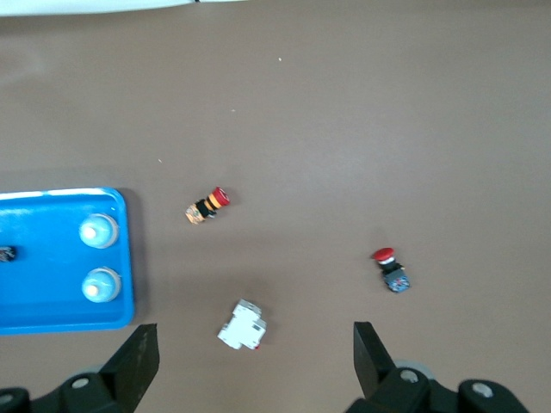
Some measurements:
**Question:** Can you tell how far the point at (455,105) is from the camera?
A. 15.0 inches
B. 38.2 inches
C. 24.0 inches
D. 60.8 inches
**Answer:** C. 24.0 inches

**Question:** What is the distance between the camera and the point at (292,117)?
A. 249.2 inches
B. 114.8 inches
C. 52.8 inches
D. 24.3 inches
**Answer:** D. 24.3 inches

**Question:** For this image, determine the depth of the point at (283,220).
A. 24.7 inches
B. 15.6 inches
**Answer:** A. 24.7 inches

